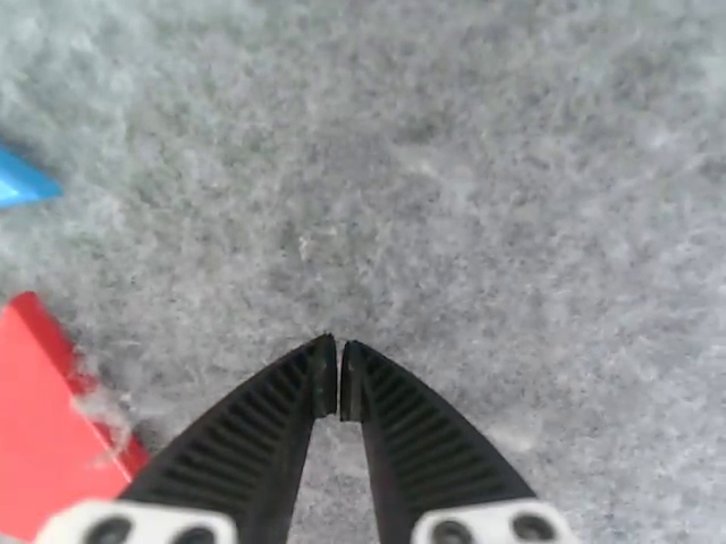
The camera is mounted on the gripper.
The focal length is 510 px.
Input: How far is the point at <690, 439> from where the picture was taken?
1: 373 millimeters
2: 76 millimeters
3: 129 millimeters
4: 219 millimeters
Output: 3
Input: Let me know whether the point at <166, 128> is farther from the camera than 200 millimeters.
1: No
2: Yes
Output: 1
Input: How much is the distance from the point at <166, 128> to the point at <690, 439>?
1: 439 millimeters
2: 253 millimeters
3: 84 millimeters
4: 146 millimeters
Output: 4
Input: What depth would a depth sensor at the camera report for the point at <571, 161>?
1: 234 millimeters
2: 110 millimeters
3: 495 millimeters
Output: 2
Input: Of the point at <302, 200> and the point at <207, 475>, which lies nearer to the camera?
1: the point at <207, 475>
2: the point at <302, 200>
Output: 1
